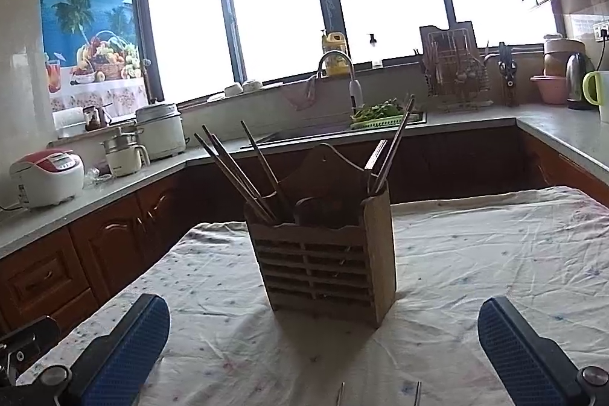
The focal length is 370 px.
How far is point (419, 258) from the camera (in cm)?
50.2
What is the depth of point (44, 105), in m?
1.43
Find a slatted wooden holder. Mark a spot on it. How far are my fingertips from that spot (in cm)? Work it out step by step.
Where the fingertips would meet: at (324, 292), depth ≈ 12.9 cm
Slatted wooden holder: at (341, 272), depth ≈ 37.4 cm
Ahead = object depth - fingertip depth = 37.4 - 12.9 = 24.5 cm
Right of the fingertips ≈ 2.0 cm
Down from the fingertips ≈ 4.8 cm
Distance = √(ahead² + right² + down²) = √(24.5² + 2.0² + 4.8²) = 25.0 cm
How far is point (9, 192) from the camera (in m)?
1.20
